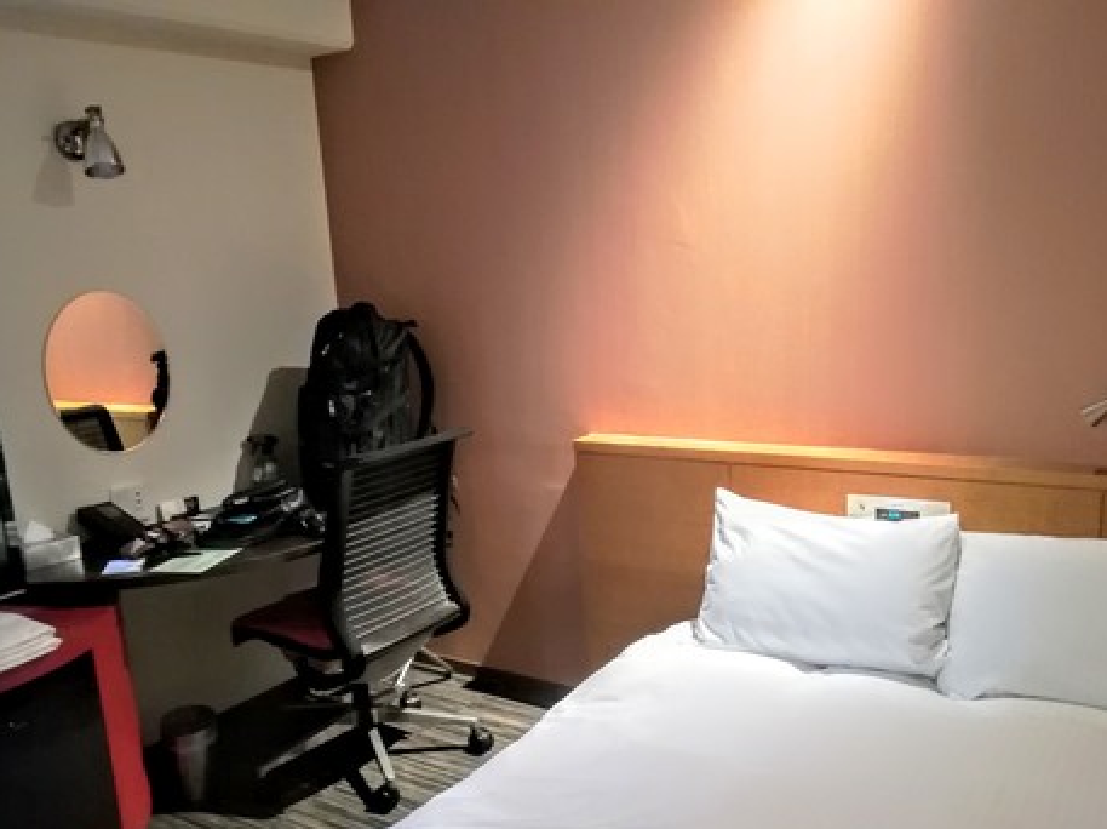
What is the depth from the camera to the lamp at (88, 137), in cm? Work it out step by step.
Opposite edges: (87, 106), (116, 178)
Actual span across the line of sight ~ 20.2 cm
Apparent span = sqrt((116 - 87)**2 + (178 - 106)**2) = 78 px
Focal length ~ 1020 px
Distance = focal length * actual span / apparent span = 1020 * 20.2 / 78 = 264.2 cm
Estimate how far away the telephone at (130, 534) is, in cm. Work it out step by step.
Opposite edges: (77, 530), (197, 531)
Actual span across the line of sight ~ 33.2 cm
Apparent span = sqrt((197 - 77)**2 + (531 - 530)**2) = 120 px
Distance = focal length * actual span / apparent span = 1020 * 33.2 / 120 = 282.2 cm
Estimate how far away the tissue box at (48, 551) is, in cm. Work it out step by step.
Opposite edges: (23, 558), (81, 548)
Actual span across the line of sight ~ 15.4 cm
Apparent span = sqrt((81 - 23)**2 + (558 - 548)**2) = 59 px
Distance = focal length * actual span / apparent span = 1020 * 15.4 / 59 = 266.2 cm
